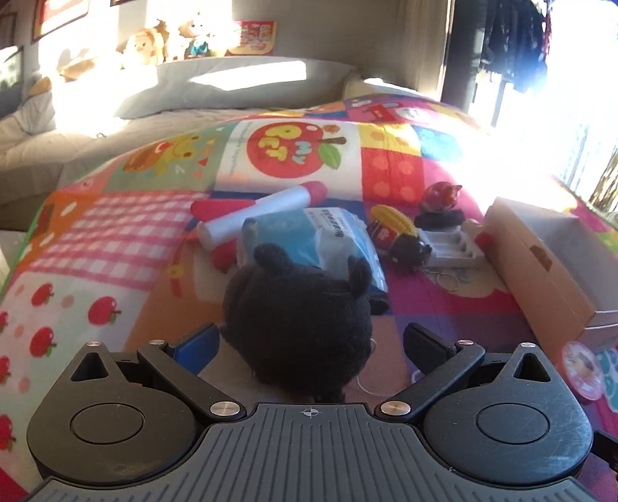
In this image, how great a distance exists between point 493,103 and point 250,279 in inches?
151.38

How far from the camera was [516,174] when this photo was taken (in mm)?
436

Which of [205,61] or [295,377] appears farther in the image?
[205,61]

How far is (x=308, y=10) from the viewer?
43.24 inches

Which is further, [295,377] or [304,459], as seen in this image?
[295,377]

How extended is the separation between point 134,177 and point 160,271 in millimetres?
237

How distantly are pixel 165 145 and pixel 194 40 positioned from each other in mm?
1268

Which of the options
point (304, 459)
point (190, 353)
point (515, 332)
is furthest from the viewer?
point (515, 332)

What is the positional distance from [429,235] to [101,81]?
70.51 inches

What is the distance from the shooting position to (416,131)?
43.4 centimetres

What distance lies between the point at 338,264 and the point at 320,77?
1250 millimetres

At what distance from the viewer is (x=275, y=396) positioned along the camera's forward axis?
0.517 ft

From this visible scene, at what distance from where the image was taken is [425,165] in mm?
400

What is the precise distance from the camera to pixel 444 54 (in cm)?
83.6

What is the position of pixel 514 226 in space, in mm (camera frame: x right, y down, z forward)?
(218, -30, 251)

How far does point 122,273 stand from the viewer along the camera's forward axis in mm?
219

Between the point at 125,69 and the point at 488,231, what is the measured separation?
1794mm

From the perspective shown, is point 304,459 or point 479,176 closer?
point 304,459

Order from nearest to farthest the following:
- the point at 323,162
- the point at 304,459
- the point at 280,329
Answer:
the point at 304,459
the point at 280,329
the point at 323,162

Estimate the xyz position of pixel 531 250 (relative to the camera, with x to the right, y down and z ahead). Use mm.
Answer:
(217, -4, 221)

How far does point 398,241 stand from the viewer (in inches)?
10.21

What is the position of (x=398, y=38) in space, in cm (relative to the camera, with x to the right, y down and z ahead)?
(44.7, -110.2, 111.2)

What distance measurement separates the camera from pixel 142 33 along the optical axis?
3.414 ft
